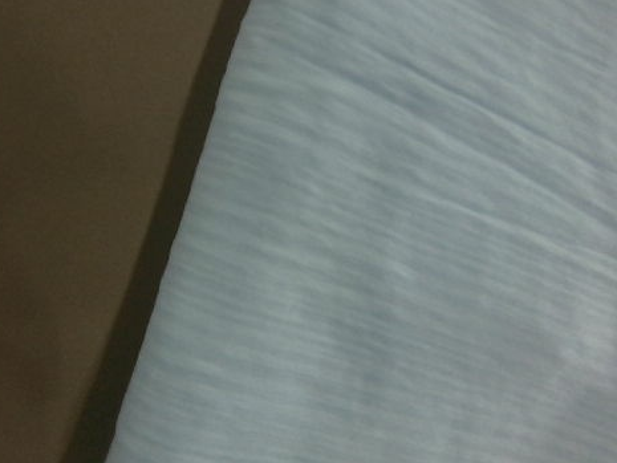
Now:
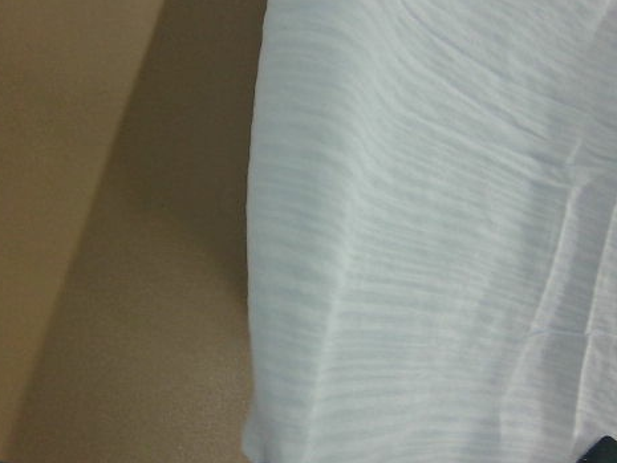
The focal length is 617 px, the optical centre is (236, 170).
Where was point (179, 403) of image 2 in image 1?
out of view
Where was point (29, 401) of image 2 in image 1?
out of view
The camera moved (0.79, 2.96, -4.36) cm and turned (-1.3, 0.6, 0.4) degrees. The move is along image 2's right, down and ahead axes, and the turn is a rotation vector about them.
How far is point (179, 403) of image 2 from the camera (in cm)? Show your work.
Match in image 1: out of view, so can't triangulate
Depth by eye ≈ 22.2 cm
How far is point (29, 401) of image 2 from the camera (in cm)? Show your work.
Match in image 1: out of view, so can't triangulate
Depth by eye ≈ 20.9 cm
